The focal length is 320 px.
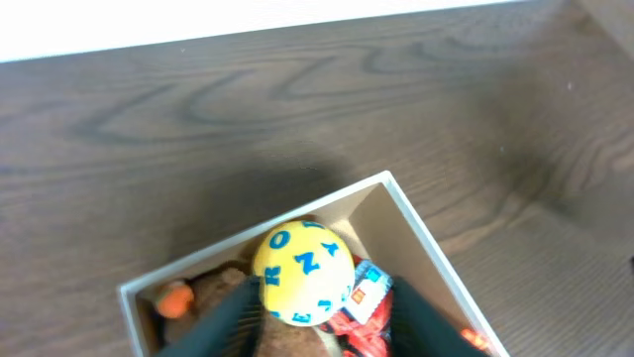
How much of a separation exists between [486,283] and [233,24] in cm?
41.2

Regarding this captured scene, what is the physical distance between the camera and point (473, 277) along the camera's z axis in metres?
0.337

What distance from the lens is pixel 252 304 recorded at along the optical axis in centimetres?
8.1

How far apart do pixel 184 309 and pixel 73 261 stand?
0.124 metres

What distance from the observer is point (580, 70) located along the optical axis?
0.565 m

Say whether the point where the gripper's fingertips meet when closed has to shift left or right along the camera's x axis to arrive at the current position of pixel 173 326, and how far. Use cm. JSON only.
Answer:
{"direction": "left", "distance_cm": 9.1}

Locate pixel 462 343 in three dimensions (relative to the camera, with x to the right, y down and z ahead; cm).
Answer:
(2.6, 3.0, 5.9)

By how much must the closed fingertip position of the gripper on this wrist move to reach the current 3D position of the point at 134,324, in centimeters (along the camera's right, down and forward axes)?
(-9.3, 3.9, 6.5)

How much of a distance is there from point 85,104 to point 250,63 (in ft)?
0.574

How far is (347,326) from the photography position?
0.746ft

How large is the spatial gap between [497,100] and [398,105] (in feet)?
0.560

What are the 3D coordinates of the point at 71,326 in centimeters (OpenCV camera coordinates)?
(-18.4, 10.9, 23.6)

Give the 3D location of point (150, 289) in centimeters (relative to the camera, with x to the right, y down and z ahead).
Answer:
(-9.9, 6.4, 18.5)

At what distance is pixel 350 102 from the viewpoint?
0.397 metres

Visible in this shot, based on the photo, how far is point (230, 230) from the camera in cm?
29.4

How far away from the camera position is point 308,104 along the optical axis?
379 millimetres

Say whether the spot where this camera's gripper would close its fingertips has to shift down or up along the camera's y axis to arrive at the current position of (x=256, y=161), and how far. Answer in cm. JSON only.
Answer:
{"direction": "up", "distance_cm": 5.2}

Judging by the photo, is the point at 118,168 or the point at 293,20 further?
the point at 293,20

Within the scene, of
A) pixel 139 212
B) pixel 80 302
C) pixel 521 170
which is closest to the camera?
pixel 80 302

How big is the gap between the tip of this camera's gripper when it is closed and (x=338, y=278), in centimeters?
11.0

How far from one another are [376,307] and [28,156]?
32.0cm

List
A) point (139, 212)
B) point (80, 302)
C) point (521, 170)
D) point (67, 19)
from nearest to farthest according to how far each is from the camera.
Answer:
1. point (80, 302)
2. point (139, 212)
3. point (67, 19)
4. point (521, 170)

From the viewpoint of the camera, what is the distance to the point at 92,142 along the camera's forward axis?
29.7 centimetres

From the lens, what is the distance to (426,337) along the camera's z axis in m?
0.060

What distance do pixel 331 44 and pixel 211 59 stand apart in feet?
0.524

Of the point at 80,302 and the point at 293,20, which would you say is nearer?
the point at 80,302

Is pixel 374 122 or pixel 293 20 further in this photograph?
pixel 293 20
